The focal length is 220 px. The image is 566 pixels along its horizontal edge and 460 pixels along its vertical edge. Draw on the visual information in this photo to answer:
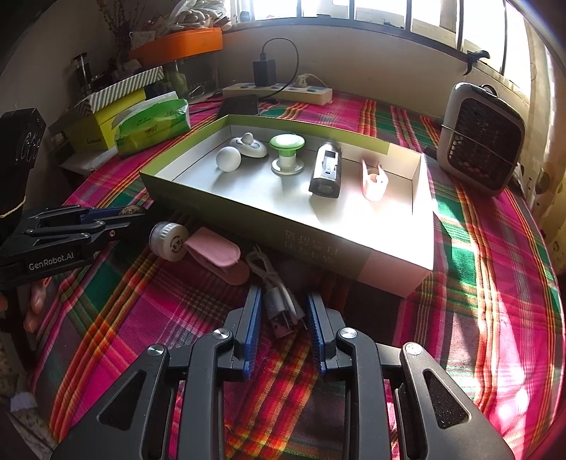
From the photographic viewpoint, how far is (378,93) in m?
0.426

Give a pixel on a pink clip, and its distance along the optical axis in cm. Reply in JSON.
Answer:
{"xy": [373, 182], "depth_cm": 17.2}

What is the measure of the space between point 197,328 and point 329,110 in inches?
15.69

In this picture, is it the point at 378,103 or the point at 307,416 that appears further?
the point at 378,103

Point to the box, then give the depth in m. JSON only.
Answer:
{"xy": [283, 226], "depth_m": 0.127}

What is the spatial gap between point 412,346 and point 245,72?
2.305 feet

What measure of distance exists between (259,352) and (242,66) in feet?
2.265

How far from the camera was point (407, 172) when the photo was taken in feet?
0.653

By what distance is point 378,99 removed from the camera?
438mm

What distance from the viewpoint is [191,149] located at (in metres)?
0.218

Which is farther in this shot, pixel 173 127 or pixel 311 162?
pixel 173 127

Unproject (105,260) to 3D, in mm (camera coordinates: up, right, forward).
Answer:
(-21, -161, 151)

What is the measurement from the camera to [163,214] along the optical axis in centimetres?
18.3

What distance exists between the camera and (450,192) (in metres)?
0.198

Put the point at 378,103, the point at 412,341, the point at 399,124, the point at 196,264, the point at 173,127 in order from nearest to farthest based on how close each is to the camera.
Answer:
the point at 412,341, the point at 196,264, the point at 173,127, the point at 399,124, the point at 378,103

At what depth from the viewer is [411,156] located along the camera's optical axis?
0.606 feet

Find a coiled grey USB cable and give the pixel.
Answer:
[279, 308]

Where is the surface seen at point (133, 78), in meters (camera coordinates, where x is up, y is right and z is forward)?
(0.335, -0.312, 0.284)

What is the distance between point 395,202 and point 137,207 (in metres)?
0.233

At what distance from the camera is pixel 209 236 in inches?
5.37
